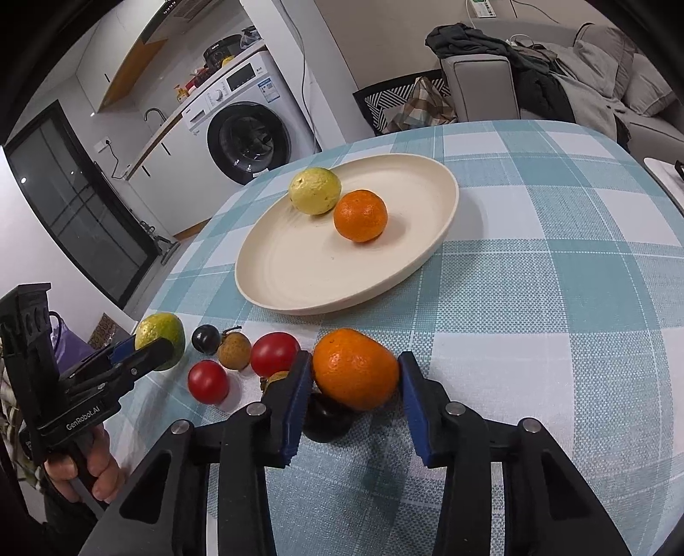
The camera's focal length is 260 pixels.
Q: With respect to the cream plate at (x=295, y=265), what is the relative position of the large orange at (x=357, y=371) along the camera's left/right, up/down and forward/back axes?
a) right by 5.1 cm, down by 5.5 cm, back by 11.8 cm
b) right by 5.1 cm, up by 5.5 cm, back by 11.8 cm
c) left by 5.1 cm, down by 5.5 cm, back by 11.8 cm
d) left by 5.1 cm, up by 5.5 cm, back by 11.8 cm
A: a) right by 5.1 cm, down by 5.5 cm, back by 11.8 cm
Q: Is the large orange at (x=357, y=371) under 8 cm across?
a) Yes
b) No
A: a) Yes
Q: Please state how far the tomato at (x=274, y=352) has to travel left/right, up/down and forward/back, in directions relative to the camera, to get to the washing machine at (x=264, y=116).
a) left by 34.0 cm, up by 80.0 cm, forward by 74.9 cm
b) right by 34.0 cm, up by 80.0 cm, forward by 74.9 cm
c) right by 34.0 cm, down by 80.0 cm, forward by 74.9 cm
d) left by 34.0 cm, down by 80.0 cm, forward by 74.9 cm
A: a) left by 34.0 cm, up by 80.0 cm, forward by 74.9 cm
